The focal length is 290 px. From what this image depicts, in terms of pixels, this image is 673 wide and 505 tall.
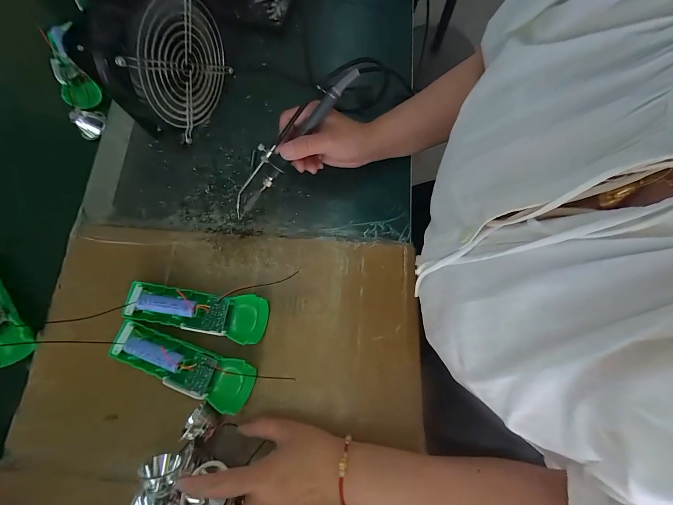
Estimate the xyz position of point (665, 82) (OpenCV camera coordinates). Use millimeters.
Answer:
(162, -84, 144)

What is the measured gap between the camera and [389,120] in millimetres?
339

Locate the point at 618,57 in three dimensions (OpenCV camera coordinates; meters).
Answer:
(0.155, -0.107, 0.161)

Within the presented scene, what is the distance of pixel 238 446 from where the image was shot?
300 mm

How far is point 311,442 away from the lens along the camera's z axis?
27.3 cm

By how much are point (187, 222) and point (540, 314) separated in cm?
36.8

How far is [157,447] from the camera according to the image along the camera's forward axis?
0.299m

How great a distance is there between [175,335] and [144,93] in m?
0.247

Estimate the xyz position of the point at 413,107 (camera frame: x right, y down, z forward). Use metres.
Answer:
(0.089, -0.168, 0.338)

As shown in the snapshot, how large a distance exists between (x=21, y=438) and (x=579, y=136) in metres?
0.538

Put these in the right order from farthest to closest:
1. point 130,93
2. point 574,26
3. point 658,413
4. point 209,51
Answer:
1. point 209,51
2. point 130,93
3. point 574,26
4. point 658,413

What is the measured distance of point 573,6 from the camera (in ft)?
0.561

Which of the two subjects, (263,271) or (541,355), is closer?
(541,355)

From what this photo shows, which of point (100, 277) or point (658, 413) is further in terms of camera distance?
point (100, 277)

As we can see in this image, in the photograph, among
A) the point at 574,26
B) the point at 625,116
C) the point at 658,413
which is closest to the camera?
the point at 658,413

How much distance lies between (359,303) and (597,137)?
0.814 feet

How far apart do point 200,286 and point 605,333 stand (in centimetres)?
35.5

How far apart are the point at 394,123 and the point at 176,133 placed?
26.1 cm

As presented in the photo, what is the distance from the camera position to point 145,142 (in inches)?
14.98

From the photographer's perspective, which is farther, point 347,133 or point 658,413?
point 347,133

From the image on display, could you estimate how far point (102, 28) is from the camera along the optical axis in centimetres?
25.8

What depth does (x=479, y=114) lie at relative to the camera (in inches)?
9.37

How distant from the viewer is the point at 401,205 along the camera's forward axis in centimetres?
37.0
